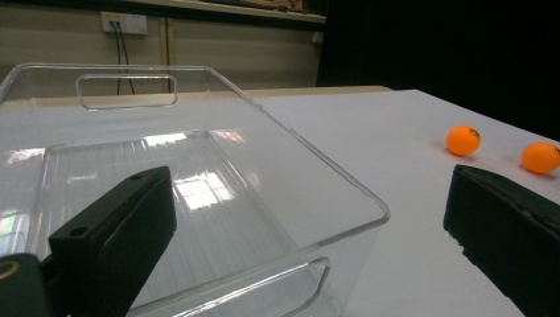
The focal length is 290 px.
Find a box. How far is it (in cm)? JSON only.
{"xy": [280, 218], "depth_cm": 21.8}
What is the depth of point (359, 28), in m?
1.41
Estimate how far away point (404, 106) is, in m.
0.56
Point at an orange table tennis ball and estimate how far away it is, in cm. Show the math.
Pixel: (464, 136)
Endpoints: (463, 126), (463, 155)
Size in the image = 155 − 126 = 29 px
Real size ≈ 3.9 cm
Distance = focal length × real size / size in the image = 290 × 3.9 / 29 = 39.0 cm
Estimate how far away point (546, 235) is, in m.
0.06
